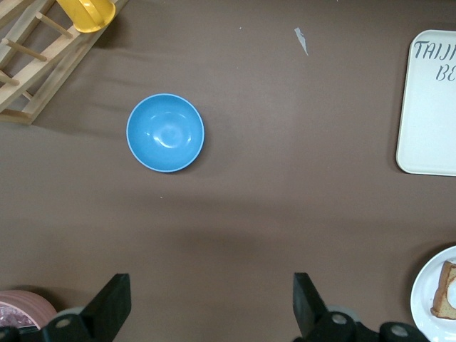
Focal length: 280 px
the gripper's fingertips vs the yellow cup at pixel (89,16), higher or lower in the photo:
lower
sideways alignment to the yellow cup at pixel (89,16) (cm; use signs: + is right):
-20.2
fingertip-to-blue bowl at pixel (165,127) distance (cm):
39.0
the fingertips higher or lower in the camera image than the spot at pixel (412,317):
higher
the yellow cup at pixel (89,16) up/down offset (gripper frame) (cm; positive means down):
-27.7
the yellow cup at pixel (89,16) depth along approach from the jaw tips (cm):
27.2
